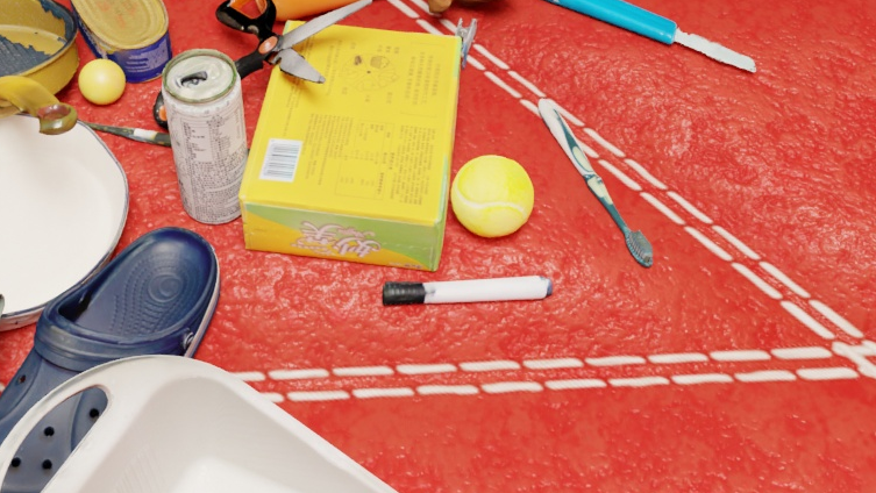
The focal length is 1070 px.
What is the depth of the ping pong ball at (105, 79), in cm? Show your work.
Opposite edges: (77, 82), (126, 82)
Real span ~ 4.3 cm
Apparent span = 126 - 77 = 49 px
Distance = focal length * real span / apparent span = 1070 * 4.3 / 49 = 93.9 cm
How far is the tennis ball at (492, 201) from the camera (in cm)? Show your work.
Opposite edges: (450, 196), (534, 196)
Real span ~ 6.7 cm
Apparent span = 534 - 450 = 84 px
Distance = focal length * real span / apparent span = 1070 * 6.7 / 84 = 85.3 cm
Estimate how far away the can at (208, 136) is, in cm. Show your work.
Opposite edges: (192, 49), (215, 225)
Real span ~ 13.8 cm
Apparent span = sqrt((215 - 192)**2 + (225 - 49)**2) = 177 px
Distance = focal length * real span / apparent span = 1070 * 13.8 / 177 = 83.4 cm
